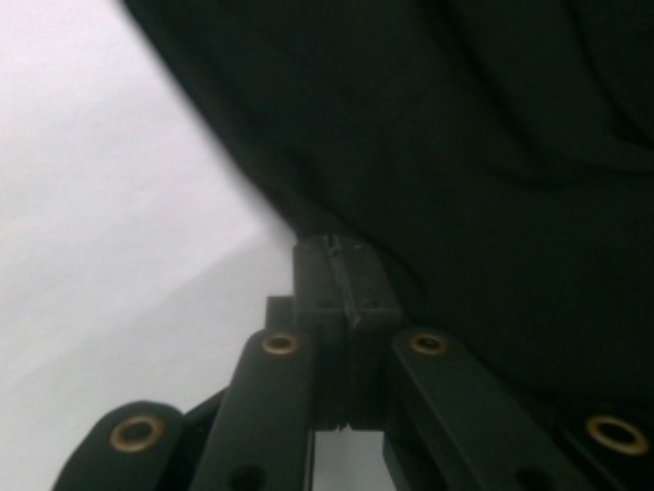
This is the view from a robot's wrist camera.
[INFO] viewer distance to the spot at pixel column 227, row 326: 0.106 meters
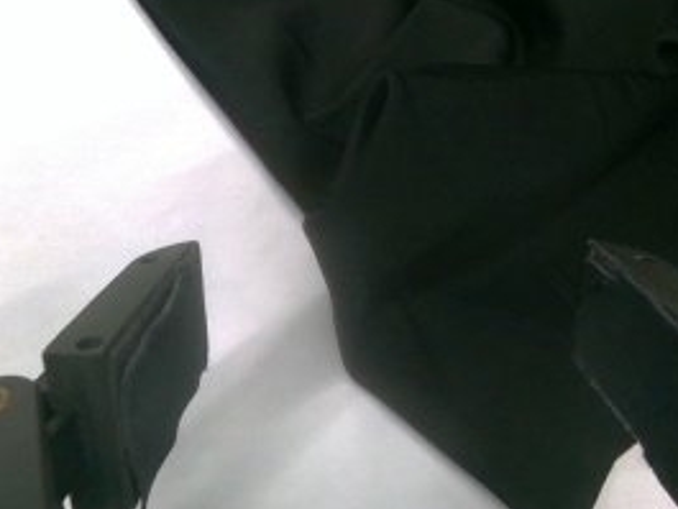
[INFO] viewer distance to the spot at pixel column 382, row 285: 0.146 meters
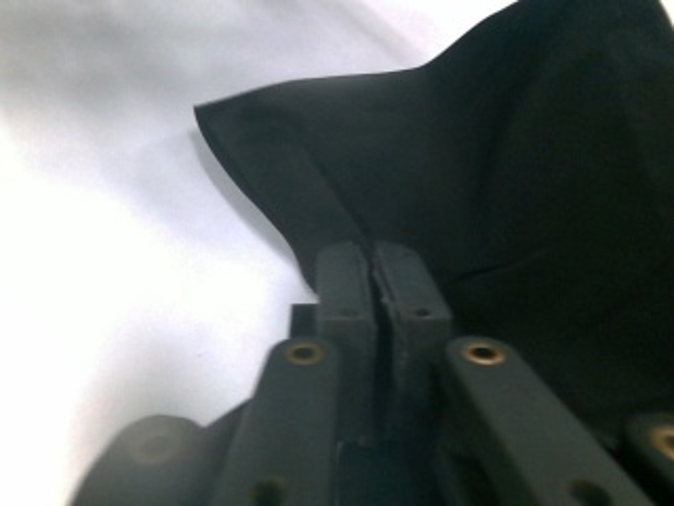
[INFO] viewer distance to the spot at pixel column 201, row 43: 0.169 meters
